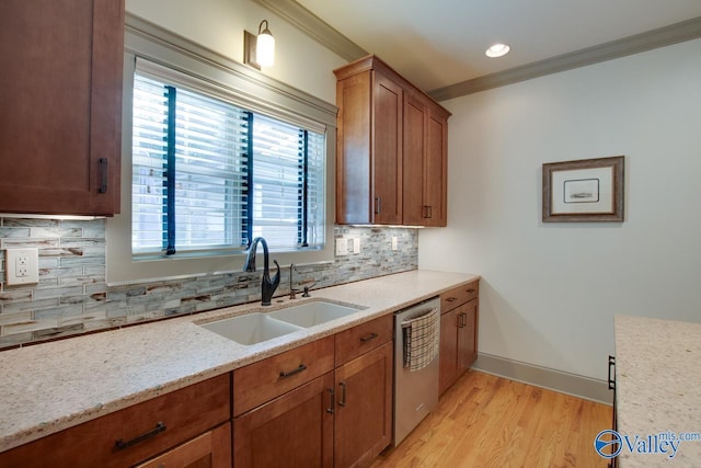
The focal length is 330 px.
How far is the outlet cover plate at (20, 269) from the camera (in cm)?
114.8
